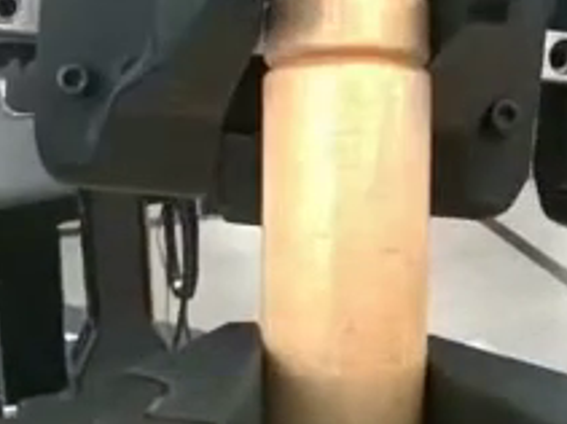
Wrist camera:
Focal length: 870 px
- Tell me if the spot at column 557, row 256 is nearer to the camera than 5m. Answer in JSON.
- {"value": true}
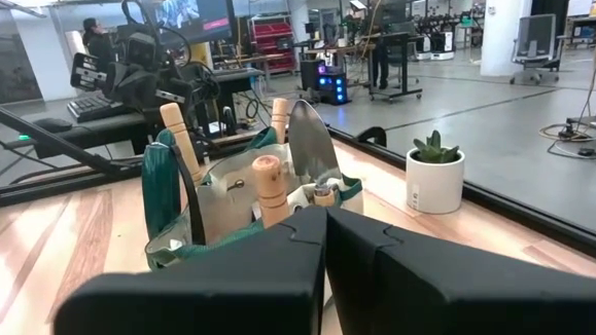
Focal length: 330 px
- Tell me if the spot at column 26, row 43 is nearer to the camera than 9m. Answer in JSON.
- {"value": true}
